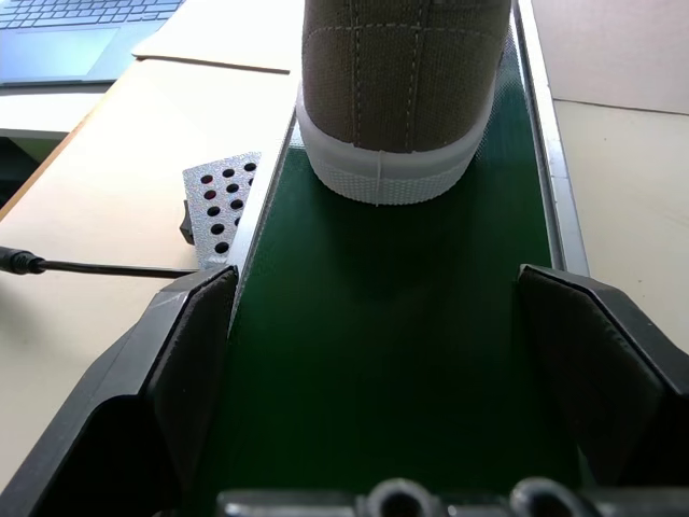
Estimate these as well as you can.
Along the camera's viewing axis, pixel (233,345) is 98 mm out.
Along the camera's viewing axis, pixel (406,206) is 117 mm out.
Along the camera's viewing axis, pixel (647,221) is 148 mm out.
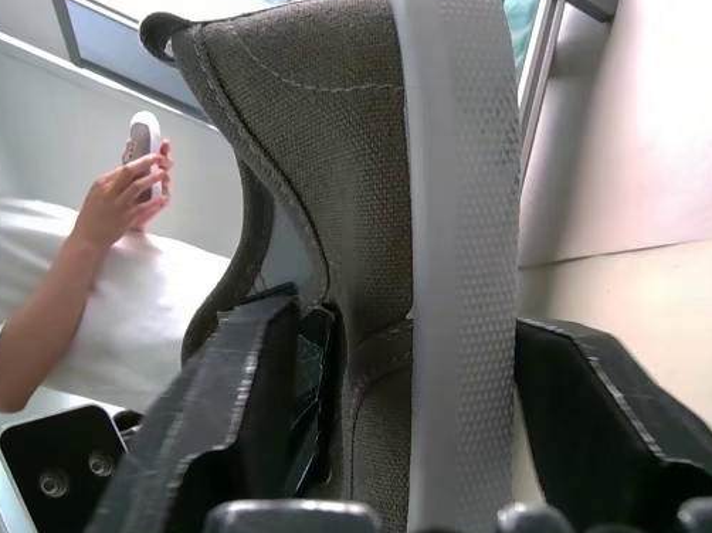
Along the camera's viewing axis, pixel (227,461) is 62 mm out.
Along the camera's viewing axis, pixel (324,294) is 116 mm out.
Along the camera's viewing axis, pixel (488,30) is 96 mm out.
